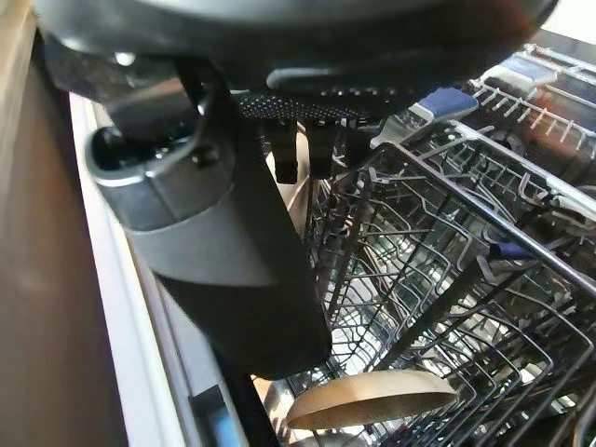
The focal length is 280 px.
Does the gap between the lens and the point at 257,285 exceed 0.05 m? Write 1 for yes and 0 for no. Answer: 1
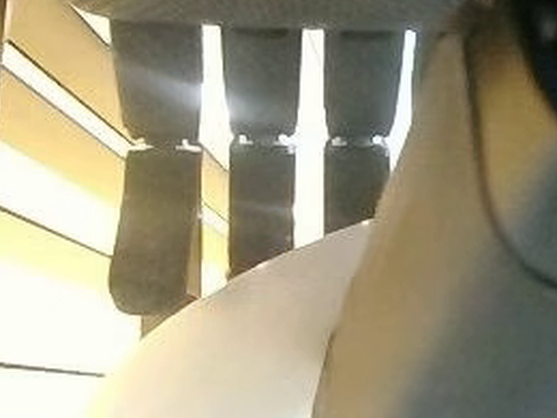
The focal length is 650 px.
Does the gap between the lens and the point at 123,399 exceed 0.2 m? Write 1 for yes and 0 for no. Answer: 0
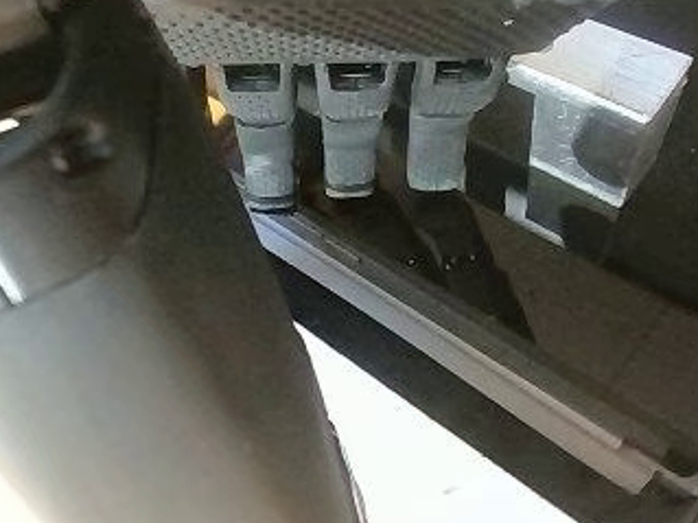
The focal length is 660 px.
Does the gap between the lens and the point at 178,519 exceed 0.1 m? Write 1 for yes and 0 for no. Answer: 0
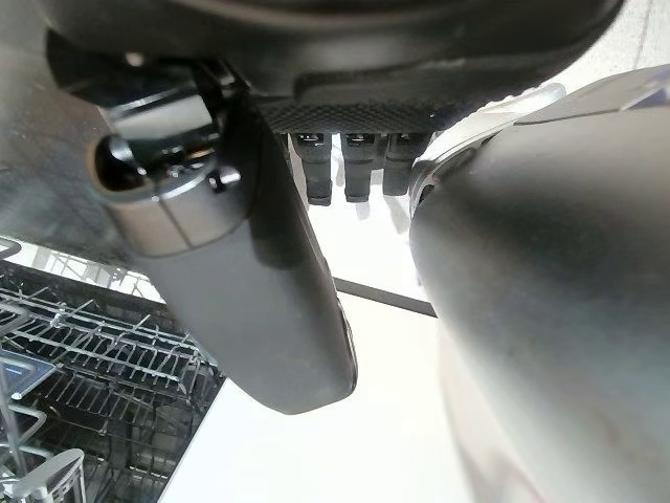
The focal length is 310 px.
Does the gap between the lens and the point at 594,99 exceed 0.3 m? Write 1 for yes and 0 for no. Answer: 0
